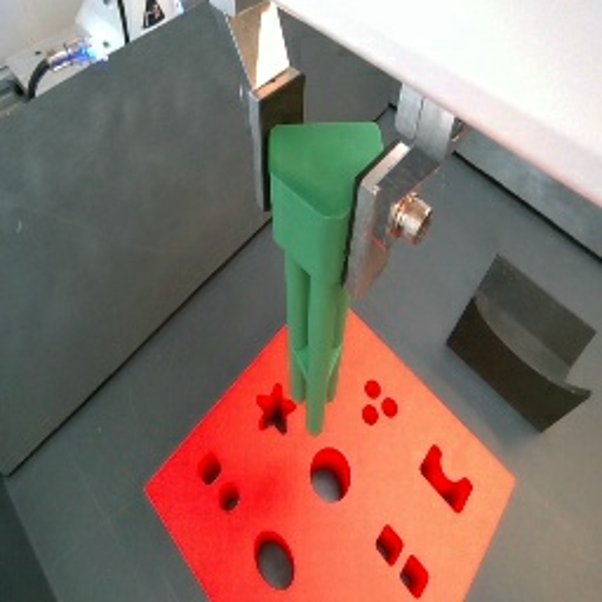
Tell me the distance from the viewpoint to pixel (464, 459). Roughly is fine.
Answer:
327 mm.
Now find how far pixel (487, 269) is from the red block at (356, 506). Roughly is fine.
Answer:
311 mm.
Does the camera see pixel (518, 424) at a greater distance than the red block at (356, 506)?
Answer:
Yes.
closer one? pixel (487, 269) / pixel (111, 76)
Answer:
Pixel (111, 76).
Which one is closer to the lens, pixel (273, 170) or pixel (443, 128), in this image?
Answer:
Pixel (443, 128).
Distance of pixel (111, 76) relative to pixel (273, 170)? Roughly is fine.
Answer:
306 mm.
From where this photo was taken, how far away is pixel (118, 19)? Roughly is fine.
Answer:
611 mm.
